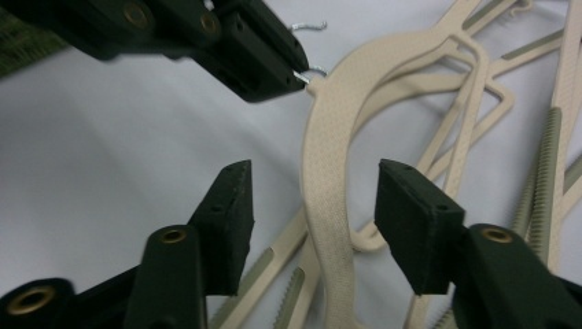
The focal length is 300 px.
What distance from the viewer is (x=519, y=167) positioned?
0.535 ft

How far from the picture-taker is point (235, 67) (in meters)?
0.097

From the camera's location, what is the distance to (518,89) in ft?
0.627

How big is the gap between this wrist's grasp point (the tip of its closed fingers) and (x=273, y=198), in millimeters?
50

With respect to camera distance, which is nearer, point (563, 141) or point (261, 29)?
point (261, 29)

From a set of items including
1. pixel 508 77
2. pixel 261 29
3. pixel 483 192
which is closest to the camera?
pixel 261 29

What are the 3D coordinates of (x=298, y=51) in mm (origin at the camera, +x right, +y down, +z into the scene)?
(3, -39, 103)

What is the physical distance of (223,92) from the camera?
19.7 centimetres

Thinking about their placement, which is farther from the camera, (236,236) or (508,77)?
(508,77)

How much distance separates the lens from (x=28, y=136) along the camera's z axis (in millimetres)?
183

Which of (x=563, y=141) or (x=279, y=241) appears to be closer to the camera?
(x=279, y=241)

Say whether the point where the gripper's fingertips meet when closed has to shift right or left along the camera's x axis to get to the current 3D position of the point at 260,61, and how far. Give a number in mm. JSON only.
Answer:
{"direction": "left", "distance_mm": 18}

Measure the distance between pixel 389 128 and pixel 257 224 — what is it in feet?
0.315

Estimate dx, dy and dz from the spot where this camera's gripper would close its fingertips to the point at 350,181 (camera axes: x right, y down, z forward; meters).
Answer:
(0.024, 0.003, 0.049)

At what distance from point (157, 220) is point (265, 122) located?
8.2 centimetres

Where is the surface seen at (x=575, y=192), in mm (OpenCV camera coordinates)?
(147, 15, 153)

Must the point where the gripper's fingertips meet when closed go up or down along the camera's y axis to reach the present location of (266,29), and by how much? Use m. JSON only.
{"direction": "up", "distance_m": 0.048}

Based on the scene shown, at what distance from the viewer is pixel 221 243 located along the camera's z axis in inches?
2.70

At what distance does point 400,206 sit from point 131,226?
13.3cm

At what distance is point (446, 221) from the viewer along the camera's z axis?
0.069 metres

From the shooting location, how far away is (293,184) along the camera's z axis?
0.162m

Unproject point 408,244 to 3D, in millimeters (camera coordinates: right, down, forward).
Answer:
(32, 22, 80)

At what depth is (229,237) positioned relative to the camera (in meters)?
0.070

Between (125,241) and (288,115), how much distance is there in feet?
0.371

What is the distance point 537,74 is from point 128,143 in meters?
0.267

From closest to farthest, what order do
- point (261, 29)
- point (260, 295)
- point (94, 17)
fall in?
point (94, 17), point (261, 29), point (260, 295)
